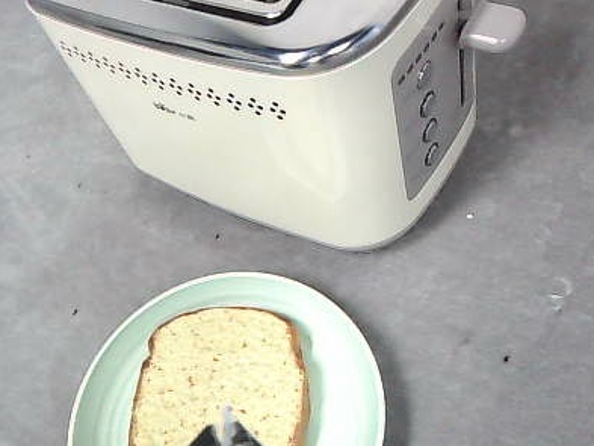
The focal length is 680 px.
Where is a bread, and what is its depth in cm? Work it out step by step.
Location: (215, 359)
Edges: (132, 412), (307, 412)
Size in pixels = 307 - 132 = 175 px
Physical size ≈ 11.1 cm
Depth = focal length * physical size / size in pixels = 680 * 11.1 / 175 = 43.1 cm
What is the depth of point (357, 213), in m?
0.413
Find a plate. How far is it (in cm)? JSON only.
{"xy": [345, 427], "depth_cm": 40.0}
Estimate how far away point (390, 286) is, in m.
0.448
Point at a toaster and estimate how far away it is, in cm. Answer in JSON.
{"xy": [292, 86], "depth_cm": 32.9}
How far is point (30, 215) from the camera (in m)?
0.586
